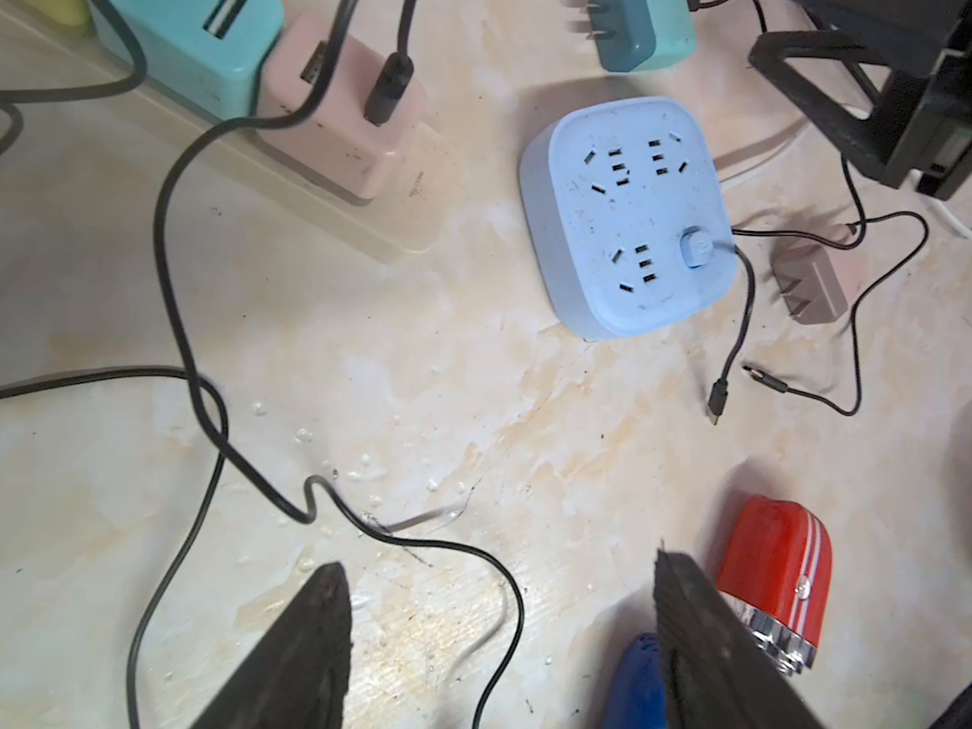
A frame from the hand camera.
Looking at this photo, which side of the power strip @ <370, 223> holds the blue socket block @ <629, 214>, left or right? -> right
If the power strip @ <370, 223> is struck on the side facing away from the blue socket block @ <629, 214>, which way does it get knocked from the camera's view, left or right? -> right
